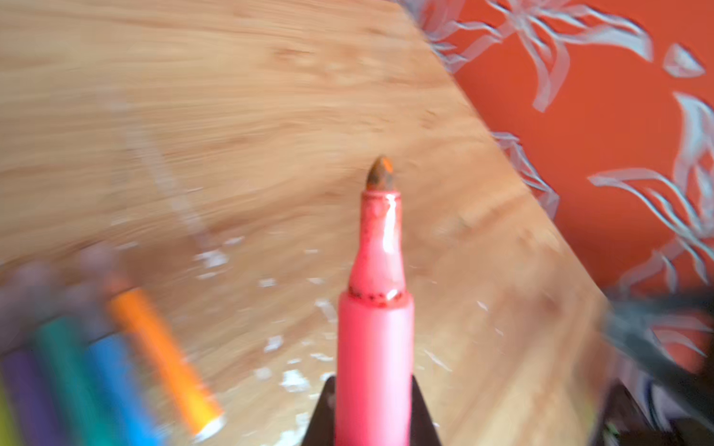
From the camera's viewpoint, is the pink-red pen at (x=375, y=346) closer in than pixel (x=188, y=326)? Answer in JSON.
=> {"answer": true}
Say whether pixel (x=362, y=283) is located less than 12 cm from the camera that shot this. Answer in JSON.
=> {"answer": true}
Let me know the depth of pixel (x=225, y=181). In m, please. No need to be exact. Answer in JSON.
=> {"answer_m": 0.29}
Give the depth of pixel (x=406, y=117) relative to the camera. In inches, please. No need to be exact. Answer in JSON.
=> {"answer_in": 19}
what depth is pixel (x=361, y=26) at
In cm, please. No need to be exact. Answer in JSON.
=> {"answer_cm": 53}
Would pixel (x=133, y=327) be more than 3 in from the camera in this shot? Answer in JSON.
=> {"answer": true}
